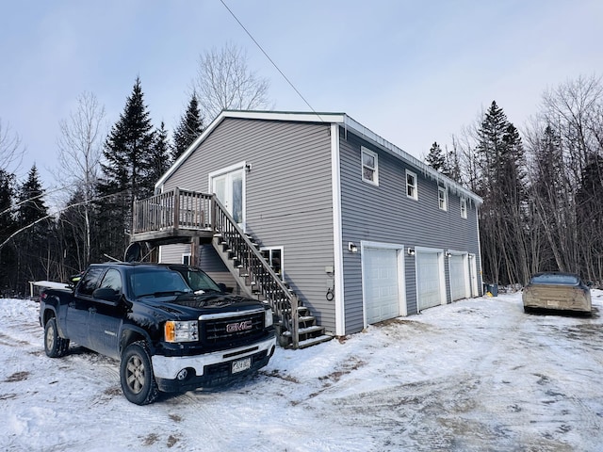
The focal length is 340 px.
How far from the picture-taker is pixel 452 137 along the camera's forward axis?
1156 inches

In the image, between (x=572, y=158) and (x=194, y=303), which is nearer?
(x=194, y=303)

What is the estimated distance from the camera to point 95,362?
19.9 feet

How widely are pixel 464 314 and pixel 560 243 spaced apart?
14176mm

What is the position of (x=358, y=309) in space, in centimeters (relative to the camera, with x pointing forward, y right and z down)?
(862, 146, 214)

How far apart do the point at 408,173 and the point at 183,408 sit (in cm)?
1075

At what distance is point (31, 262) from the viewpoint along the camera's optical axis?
29.3 meters

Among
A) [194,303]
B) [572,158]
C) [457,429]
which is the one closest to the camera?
[457,429]

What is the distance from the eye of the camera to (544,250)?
21984mm

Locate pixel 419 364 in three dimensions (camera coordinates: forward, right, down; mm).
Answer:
(6016, 2118, 2490)

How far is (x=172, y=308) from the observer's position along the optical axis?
13.8 ft

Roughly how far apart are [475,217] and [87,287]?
1909 cm

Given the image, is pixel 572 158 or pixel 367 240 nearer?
pixel 367 240

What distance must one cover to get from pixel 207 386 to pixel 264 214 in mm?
6441

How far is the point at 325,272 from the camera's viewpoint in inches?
328

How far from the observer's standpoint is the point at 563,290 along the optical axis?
10781 millimetres

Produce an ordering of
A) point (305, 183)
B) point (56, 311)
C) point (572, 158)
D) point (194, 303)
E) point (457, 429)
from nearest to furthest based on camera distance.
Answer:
point (457, 429)
point (194, 303)
point (56, 311)
point (305, 183)
point (572, 158)

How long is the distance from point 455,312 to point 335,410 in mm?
8867

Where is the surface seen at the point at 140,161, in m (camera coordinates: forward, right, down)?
(25.08, -12.00, -4.82)

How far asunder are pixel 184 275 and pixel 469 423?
463cm

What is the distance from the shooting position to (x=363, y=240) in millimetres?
9156

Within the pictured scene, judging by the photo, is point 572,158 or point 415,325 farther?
point 572,158

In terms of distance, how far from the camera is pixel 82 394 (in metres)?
4.56
